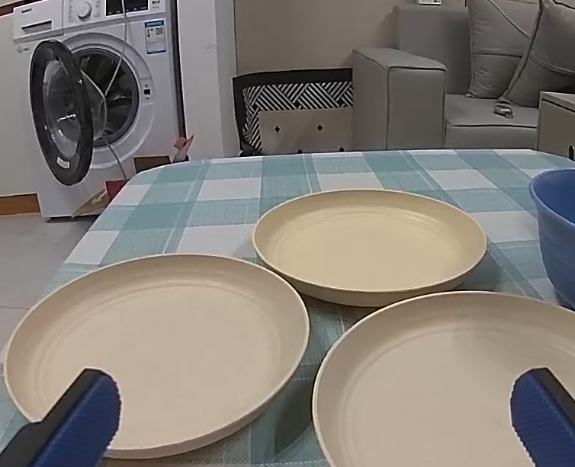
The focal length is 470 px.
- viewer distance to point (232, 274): 1.2 ft
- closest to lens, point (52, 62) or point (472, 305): point (472, 305)
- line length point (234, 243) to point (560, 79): 5.1 ft
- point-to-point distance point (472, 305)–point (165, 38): 4.7 ft
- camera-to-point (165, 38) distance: 4.7 ft
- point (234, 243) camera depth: 1.5 ft
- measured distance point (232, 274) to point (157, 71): 4.3 ft
